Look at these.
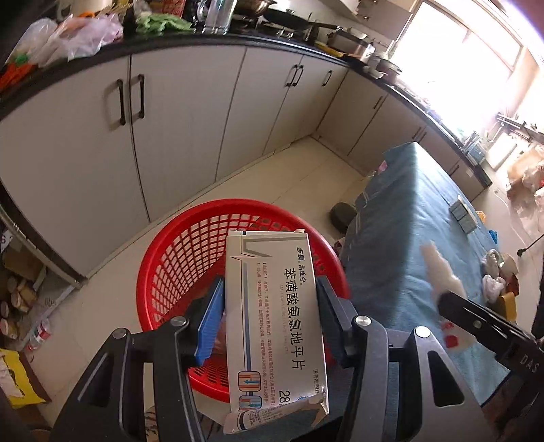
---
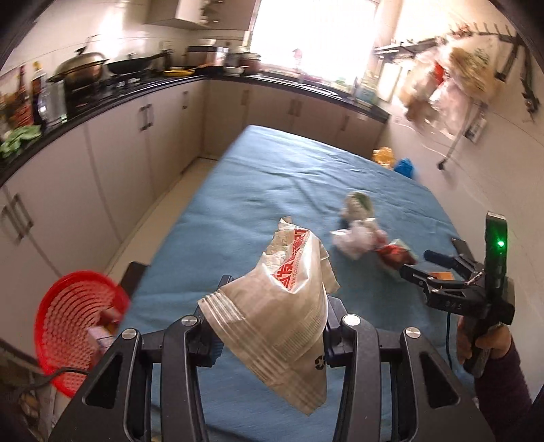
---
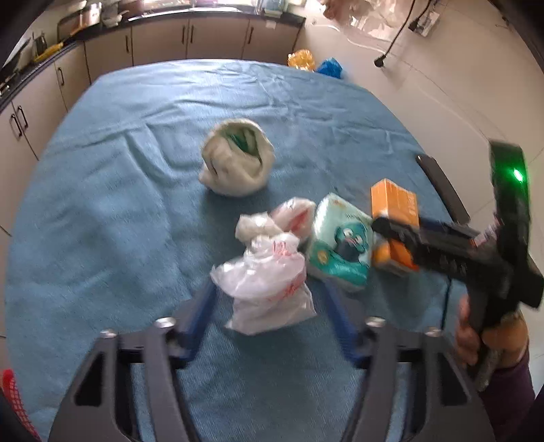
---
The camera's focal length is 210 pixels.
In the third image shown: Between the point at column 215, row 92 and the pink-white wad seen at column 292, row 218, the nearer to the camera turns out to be the pink-white wad seen at column 292, row 218.
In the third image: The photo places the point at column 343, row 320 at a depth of 78 mm.
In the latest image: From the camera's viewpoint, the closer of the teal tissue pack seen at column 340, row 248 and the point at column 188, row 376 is the point at column 188, row 376.
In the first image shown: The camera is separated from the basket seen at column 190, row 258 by 247 mm.
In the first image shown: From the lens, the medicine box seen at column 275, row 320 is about 99 mm away.
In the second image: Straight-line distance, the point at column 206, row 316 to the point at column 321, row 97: 1632 mm.
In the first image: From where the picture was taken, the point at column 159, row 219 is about 831 mm away.
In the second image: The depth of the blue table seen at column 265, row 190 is 360 mm.
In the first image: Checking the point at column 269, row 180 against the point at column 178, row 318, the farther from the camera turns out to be the point at column 269, row 180.
